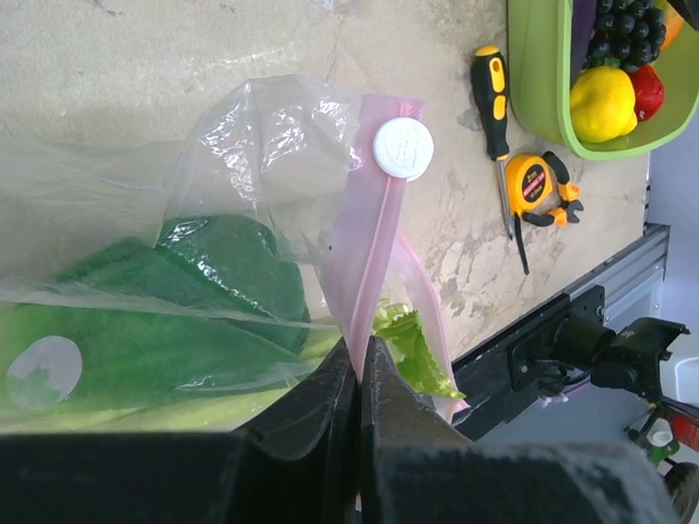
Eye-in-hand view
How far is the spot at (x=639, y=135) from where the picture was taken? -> Depth: 19.5 in.
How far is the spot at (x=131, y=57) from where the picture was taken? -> Depth: 11.0 in.
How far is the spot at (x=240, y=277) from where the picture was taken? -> Depth: 12.1 in.
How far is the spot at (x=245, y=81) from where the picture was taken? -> Depth: 12.4 in.
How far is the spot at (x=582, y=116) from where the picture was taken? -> Depth: 17.9 in.
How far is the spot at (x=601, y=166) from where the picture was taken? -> Depth: 22.6 in.
